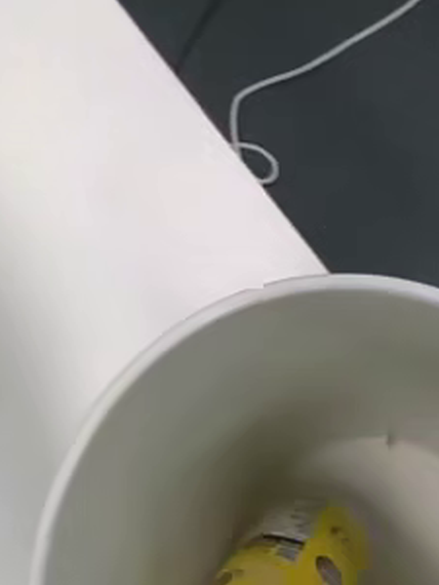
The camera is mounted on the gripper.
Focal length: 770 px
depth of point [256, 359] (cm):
33.1
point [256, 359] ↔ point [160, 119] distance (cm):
31.8
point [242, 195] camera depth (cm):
56.0
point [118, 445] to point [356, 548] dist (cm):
20.6
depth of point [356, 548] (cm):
45.4
